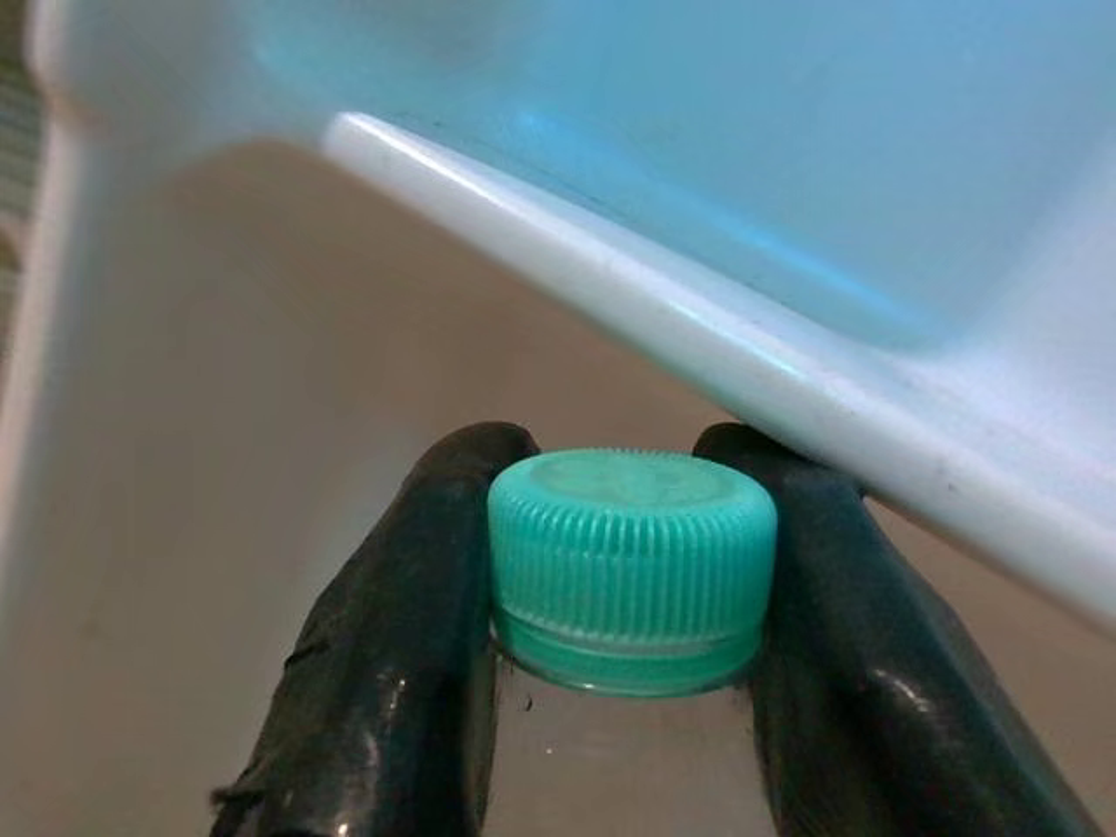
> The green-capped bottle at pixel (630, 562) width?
about 27 millimetres
